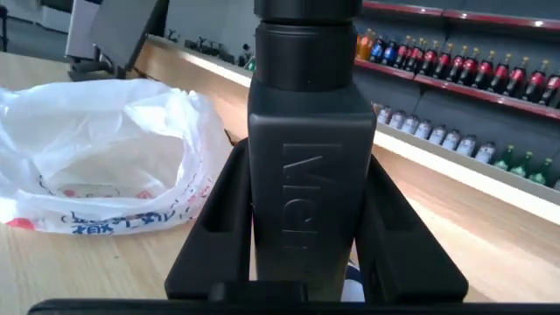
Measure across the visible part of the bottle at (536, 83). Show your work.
Physical size ≈ 22.6 cm
Edge pixels: (529, 101), (546, 60)
Apparent size = √((546 − 529)² + (101 − 60)²) = 44 px
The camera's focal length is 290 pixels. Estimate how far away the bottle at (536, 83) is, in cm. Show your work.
Distance = focal length × physical size / apparent size = 290 × 22.6 / 44 = 149.0 cm
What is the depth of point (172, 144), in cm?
44.5
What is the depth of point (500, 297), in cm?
41.0
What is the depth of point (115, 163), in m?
0.440
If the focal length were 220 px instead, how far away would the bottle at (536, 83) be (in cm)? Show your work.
Distance = focal length × physical size / apparent size = 220 × 22.6 / 44 = 113.0 cm
